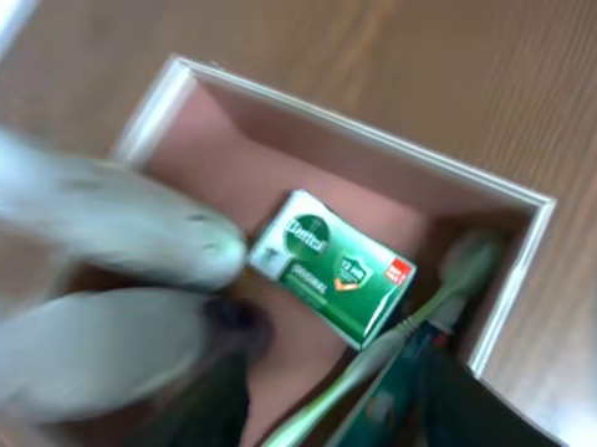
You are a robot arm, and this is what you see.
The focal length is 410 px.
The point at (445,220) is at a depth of 9.1 inches.
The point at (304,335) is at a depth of 10.0 inches.
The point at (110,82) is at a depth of 14.0 inches.
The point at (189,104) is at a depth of 9.0 inches.
